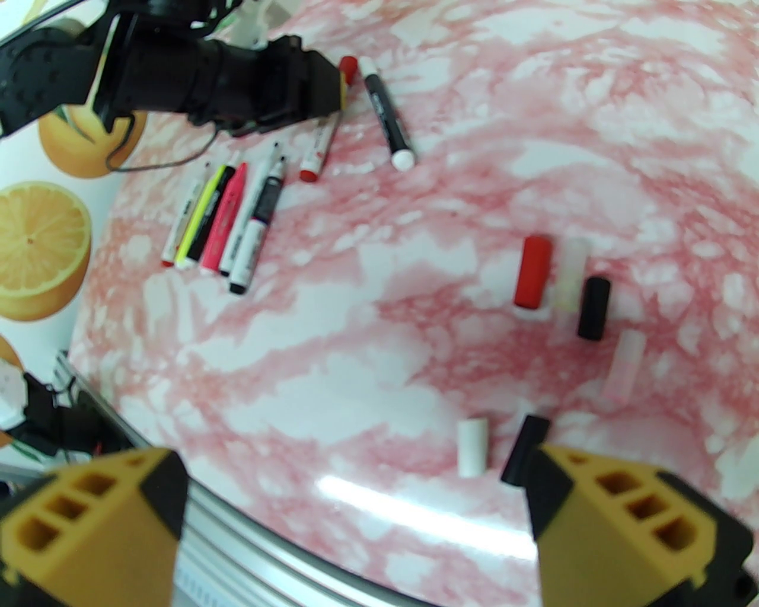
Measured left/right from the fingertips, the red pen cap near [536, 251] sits 9.4 centimetres to the right.
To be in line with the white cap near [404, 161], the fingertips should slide 3.2 centimetres to the right.
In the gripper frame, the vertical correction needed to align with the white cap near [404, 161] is 3.9 centimetres up.
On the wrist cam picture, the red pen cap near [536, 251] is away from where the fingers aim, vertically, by 1.1 centimetres up.
